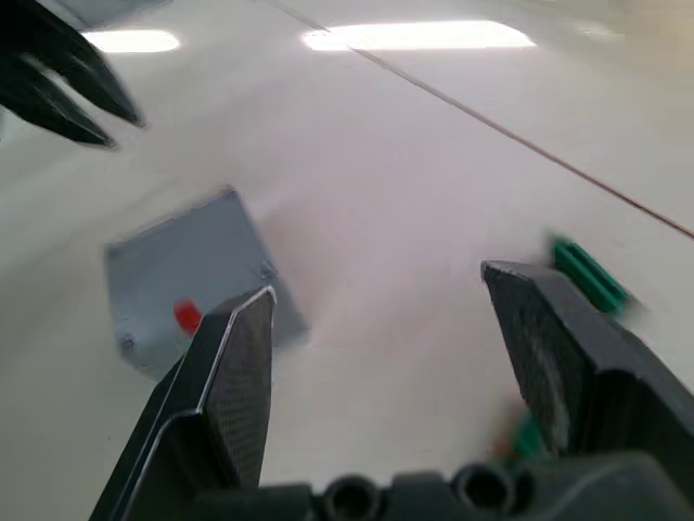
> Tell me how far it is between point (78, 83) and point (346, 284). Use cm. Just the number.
16
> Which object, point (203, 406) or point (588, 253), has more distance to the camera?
point (588, 253)
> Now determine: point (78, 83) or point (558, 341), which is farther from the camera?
point (78, 83)
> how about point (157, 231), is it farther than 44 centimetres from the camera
No.
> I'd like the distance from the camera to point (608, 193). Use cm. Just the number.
25
